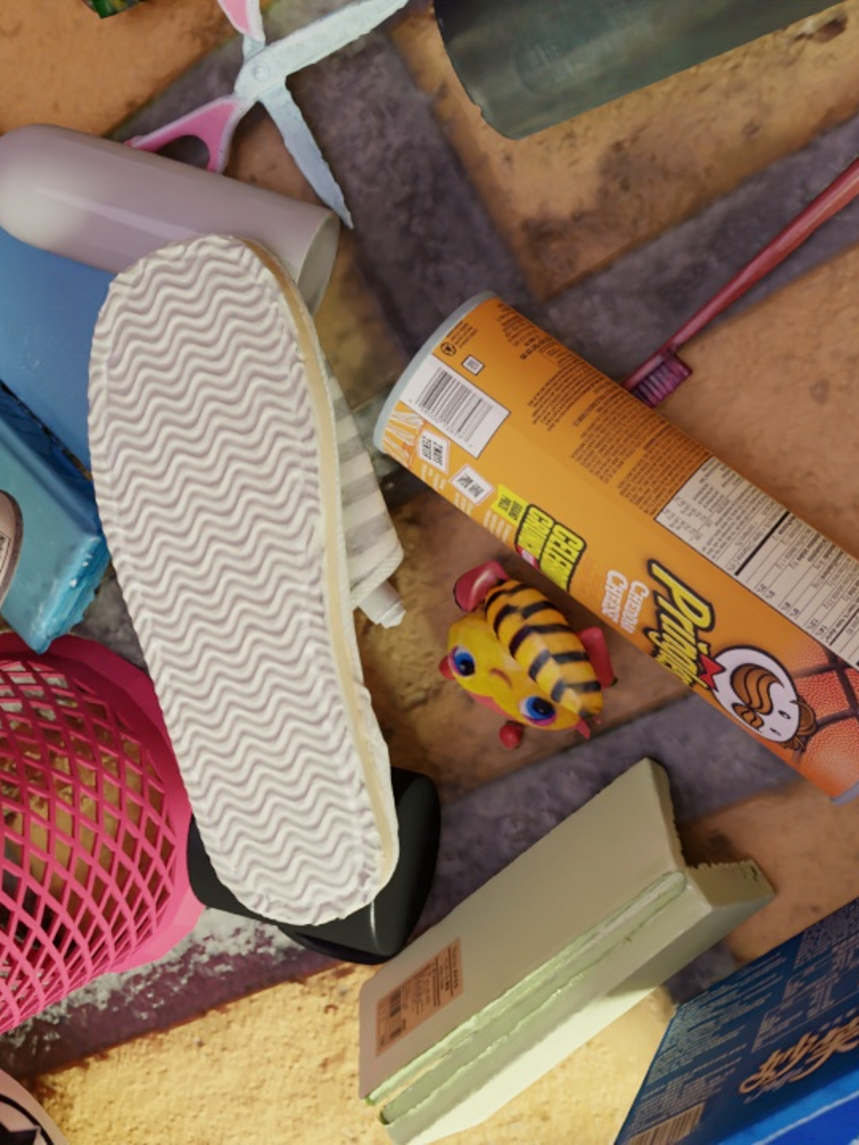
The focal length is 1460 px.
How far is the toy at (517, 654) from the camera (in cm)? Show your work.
Endpoints: (455, 583), (612, 685)
Physical span ~ 7.4 cm
Span in the image = sqrt((612 - 455)**2 + (685 - 583)**2) = 187 px
Depth = focal length * physical span / span in the image = 1460 * 7.4 / 187 = 57.8 cm
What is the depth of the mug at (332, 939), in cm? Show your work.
Endpoints: (187, 861), (438, 861)
Physical span ~ 11.1 cm
Span in the image = 438 - 187 = 251 px
Depth = focal length * physical span / span in the image = 1460 * 11.1 / 251 = 64.6 cm
